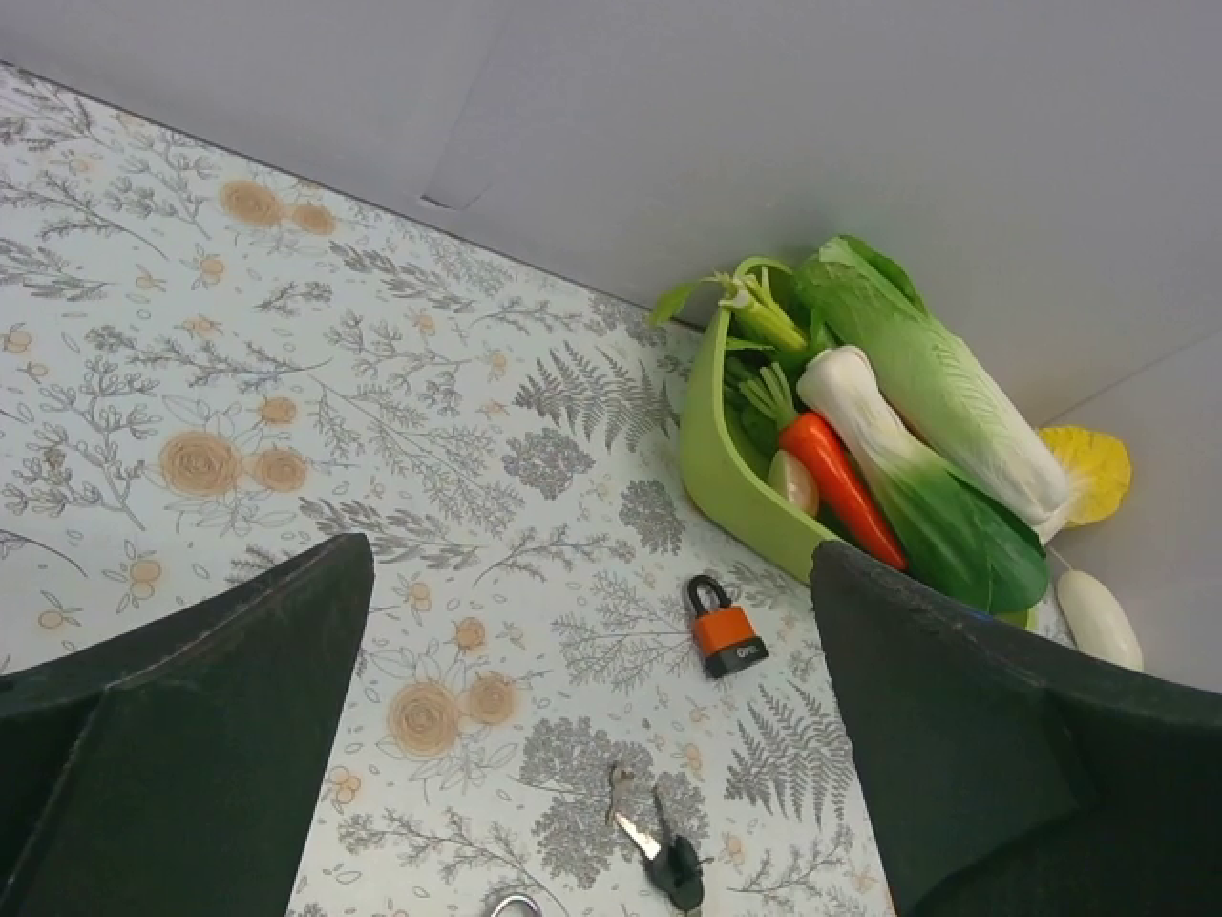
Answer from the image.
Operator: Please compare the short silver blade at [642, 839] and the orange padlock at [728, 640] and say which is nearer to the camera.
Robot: short silver blade
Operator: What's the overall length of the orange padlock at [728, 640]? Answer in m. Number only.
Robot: 0.074
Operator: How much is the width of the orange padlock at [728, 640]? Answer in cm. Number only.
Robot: 3.9
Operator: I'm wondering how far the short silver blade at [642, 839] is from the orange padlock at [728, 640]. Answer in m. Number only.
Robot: 0.141
